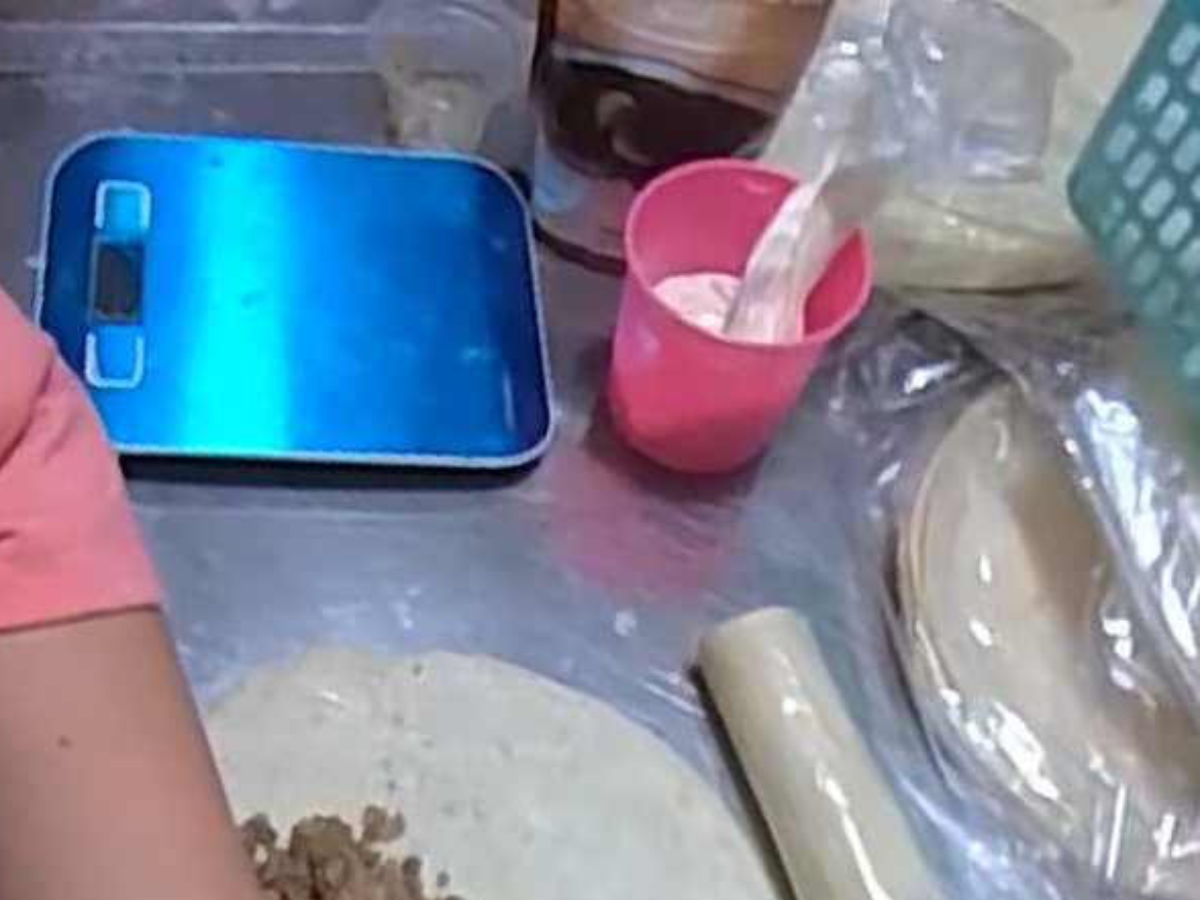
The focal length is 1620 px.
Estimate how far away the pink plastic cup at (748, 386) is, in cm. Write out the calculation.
Opposite edges: (734, 158), (734, 471)
Actual size ~ 10.6 cm
Apparent size = 471 - 158 = 313 px
Distance from the camera = focal length * actual size / apparent size = 1620 * 10.6 / 313 = 54.9 cm
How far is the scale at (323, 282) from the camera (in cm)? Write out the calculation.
Opposite edges: (34, 298), (541, 317)
Actual size ~ 18.0 cm
Apparent size = sqrt((541 - 34)**2 + (317 - 298)**2) = 507 px
Distance from the camera = focal length * actual size / apparent size = 1620 * 18.0 / 507 = 57.5 cm
